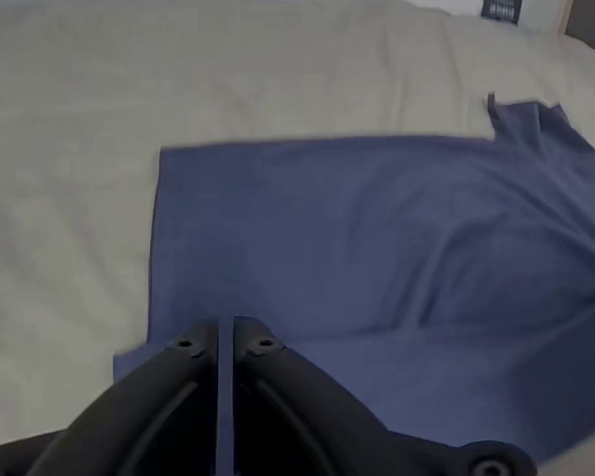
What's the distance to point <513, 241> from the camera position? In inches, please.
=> 13.8
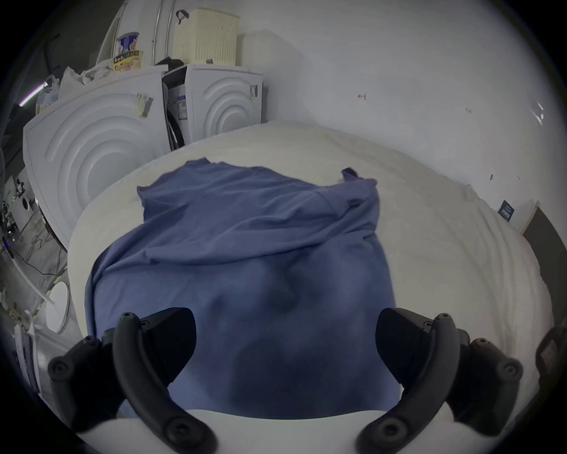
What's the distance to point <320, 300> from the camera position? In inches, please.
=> 5.3
